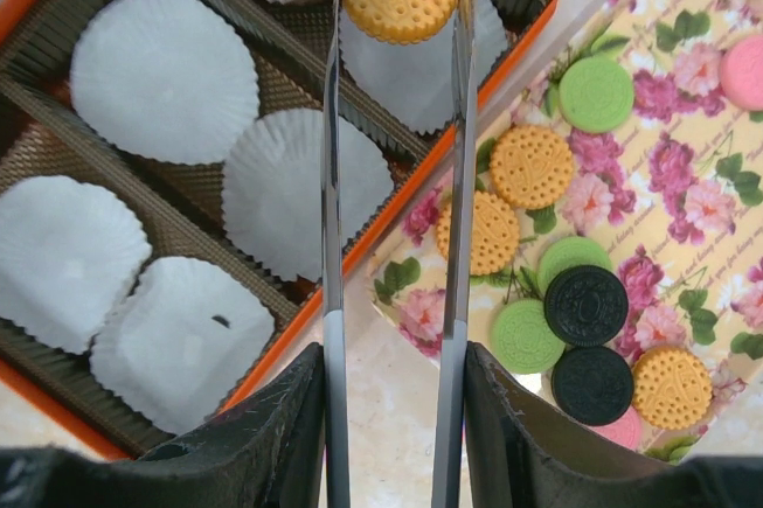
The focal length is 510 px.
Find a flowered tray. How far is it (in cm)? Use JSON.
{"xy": [682, 199], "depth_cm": 30.3}
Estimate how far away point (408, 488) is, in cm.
30.4
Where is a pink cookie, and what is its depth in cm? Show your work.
Location: (757, 69)
Edge pixels: (757, 35), (757, 110)
Size in pixels = 110 - 35 = 75 px
Real size ~ 4.6 cm
Depth = focal length * real size / size in pixels = 510 * 4.6 / 75 = 31.3 cm
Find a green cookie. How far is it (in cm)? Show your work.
Location: (527, 347)
Edge pixels: (506, 307), (541, 370)
Size in pixels = sqrt((541 - 506)**2 + (370 - 307)**2) = 72 px
Real size ~ 4.2 cm
Depth = focal length * real size / size in pixels = 510 * 4.2 / 72 = 29.8 cm
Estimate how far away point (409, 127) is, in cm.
28.0
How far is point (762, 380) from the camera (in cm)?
31.4
